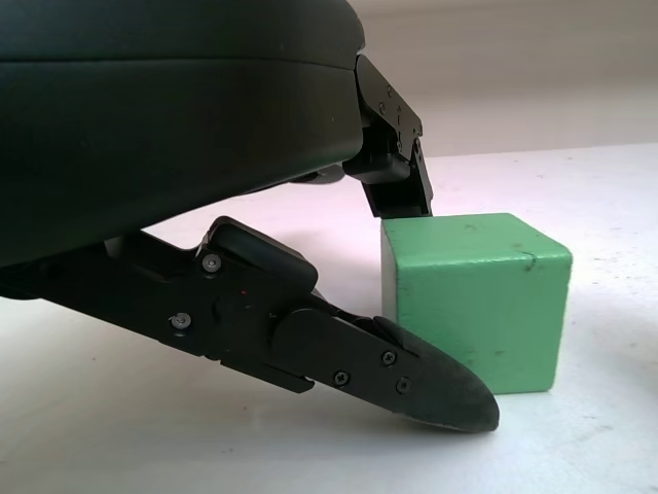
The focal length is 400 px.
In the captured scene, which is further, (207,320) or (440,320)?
(440,320)

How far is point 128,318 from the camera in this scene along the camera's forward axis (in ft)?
0.247

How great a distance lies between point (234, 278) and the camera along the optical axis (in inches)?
3.19

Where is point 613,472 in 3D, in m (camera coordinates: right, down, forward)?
(0.073, 0.058, 0.102)

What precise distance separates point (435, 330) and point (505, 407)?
0.035 meters

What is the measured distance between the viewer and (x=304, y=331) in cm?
8.6

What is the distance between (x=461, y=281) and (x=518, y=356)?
34 millimetres

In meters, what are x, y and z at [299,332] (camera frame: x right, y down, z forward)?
(-0.006, 0.019, 0.086)

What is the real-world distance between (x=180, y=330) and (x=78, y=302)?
19mm

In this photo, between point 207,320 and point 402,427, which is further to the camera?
point 402,427

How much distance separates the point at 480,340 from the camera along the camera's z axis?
0.122 metres

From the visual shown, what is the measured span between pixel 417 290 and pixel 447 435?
0.044m

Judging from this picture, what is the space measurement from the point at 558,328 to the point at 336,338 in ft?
0.250

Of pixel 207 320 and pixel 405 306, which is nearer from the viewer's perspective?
pixel 207 320

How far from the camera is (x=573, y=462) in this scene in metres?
0.105

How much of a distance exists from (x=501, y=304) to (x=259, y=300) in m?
0.074

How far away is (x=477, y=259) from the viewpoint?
11.3cm

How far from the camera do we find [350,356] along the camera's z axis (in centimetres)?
9.0

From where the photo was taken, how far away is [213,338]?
0.082 meters

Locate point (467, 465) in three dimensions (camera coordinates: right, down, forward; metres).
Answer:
(0.037, 0.059, 0.107)

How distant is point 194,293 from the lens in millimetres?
79
